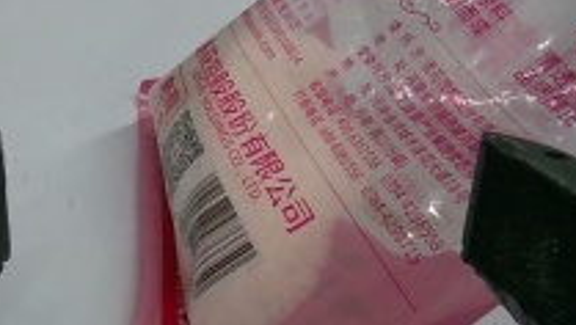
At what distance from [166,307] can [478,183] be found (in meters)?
0.105

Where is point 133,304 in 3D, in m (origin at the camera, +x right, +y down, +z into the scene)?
(-0.046, 0.042, 0.175)

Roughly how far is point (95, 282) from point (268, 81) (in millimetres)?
80

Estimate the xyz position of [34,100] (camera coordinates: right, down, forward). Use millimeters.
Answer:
(-105, -26, 234)

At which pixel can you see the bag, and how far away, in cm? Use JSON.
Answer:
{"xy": [373, 169], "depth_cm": 15.0}

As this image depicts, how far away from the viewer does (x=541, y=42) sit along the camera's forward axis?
0.154 meters

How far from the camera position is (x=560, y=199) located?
0.086 meters

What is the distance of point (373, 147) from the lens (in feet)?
0.503

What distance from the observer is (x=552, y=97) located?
14.9cm

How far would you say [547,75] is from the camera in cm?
15.1

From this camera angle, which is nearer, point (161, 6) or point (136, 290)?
point (136, 290)

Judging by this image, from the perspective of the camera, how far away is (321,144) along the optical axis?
15.8cm

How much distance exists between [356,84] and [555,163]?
0.254ft

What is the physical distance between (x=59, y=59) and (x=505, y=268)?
0.225 metres

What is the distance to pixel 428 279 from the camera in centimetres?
13.7

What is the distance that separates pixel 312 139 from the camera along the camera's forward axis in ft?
0.524

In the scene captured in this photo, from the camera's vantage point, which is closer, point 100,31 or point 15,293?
point 15,293

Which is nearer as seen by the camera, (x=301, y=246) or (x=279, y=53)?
(x=301, y=246)
